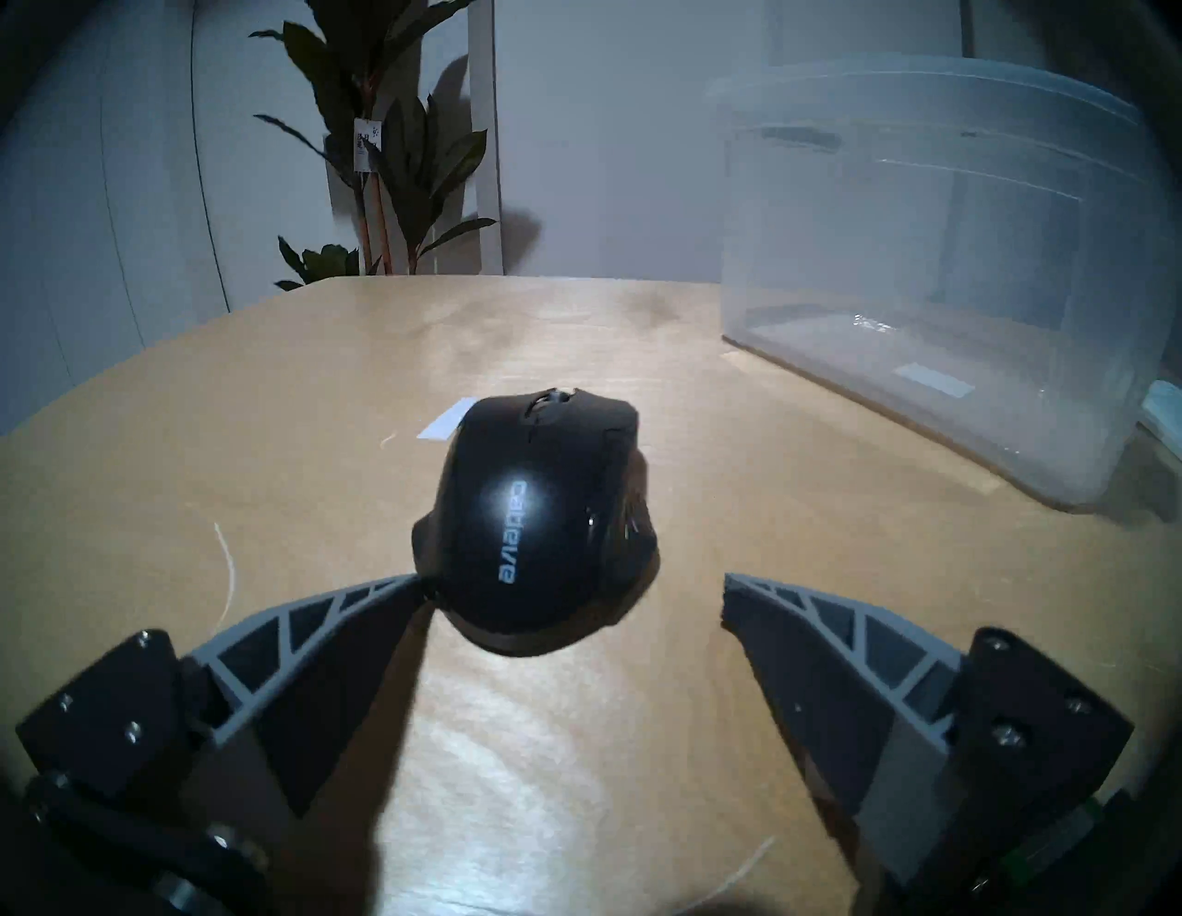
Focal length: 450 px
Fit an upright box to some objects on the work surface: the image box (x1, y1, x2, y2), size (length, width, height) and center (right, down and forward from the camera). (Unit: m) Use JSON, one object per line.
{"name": "black computer mouse", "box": [412, 389, 657, 654], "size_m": [0.060, 0.059, 0.044], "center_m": [-0.014, 0.015, 0.123]}

